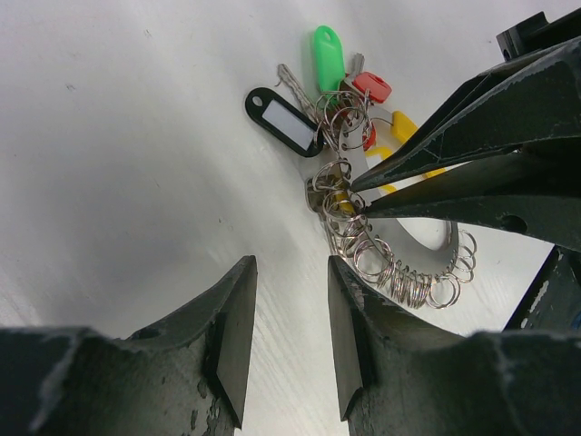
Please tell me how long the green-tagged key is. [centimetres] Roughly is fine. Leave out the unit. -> 4
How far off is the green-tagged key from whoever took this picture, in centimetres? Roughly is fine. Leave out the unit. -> 20
